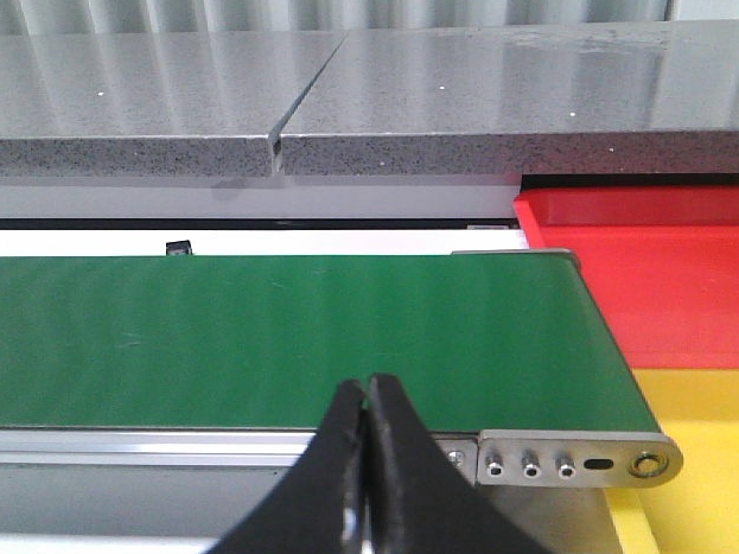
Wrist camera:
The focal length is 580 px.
the spot at (215, 362) observed depth:
28.8 cm
the spot at (77, 422) observed depth:
25.6 cm
spatial distance the spot at (498, 478) to the spot at (215, 362):
14.2 cm
spatial distance the spot at (725, 198) to the spot at (77, 422):
52.6 cm
